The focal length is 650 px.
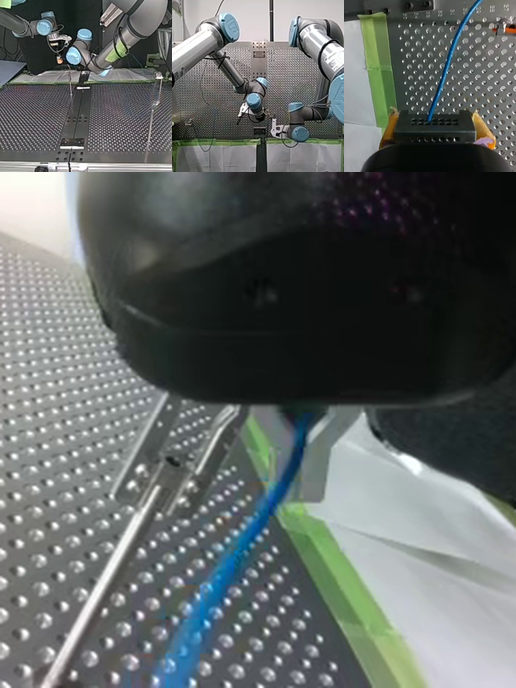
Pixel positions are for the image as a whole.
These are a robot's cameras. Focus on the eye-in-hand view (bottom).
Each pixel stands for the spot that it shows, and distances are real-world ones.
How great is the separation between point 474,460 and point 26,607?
696 millimetres

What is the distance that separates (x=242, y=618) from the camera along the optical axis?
37.9 centimetres

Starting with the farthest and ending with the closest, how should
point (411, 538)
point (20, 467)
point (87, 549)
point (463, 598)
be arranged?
point (411, 538) > point (463, 598) > point (20, 467) > point (87, 549)

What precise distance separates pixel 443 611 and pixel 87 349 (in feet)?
1.25

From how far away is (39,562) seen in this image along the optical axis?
335 mm

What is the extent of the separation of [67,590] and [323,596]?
0.18 metres

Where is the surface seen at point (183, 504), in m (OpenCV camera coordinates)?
(-0.028, 0.028, 0.241)

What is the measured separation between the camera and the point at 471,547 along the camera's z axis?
2.210ft

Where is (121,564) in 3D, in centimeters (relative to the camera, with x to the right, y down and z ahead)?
(-5.0, 5.0, 23.9)

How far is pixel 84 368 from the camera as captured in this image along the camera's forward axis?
0.56 m

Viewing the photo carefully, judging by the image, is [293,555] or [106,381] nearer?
[293,555]

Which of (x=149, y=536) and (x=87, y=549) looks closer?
(x=87, y=549)

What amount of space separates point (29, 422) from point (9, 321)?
0.533 feet

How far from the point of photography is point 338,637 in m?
0.41

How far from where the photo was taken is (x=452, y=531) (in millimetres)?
688

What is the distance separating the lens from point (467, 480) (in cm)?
88.0

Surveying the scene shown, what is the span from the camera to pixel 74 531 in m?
0.36
